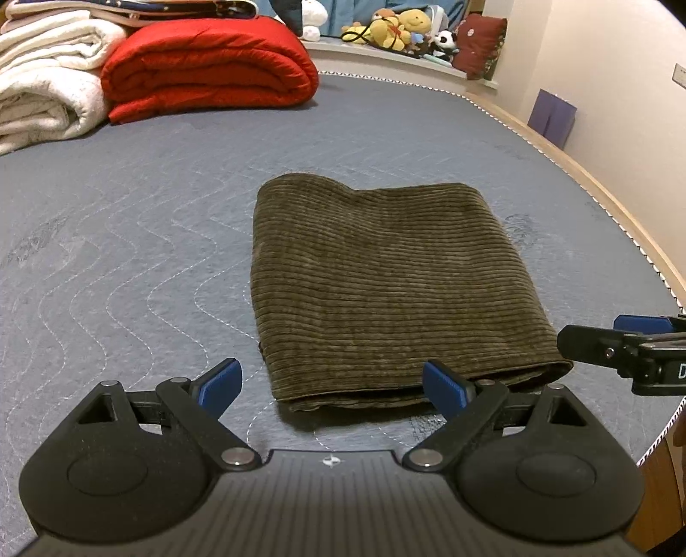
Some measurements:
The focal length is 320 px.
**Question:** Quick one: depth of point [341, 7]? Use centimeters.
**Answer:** Its depth is about 138.0 centimeters.

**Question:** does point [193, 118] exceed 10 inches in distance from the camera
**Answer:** yes

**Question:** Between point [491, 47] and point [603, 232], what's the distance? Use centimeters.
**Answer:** It's about 110.0 centimeters.

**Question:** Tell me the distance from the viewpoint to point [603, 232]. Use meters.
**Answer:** Around 0.616 meters.

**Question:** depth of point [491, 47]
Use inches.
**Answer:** 42.8 inches or so.

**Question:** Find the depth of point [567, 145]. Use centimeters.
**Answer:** Around 112.8 centimeters.

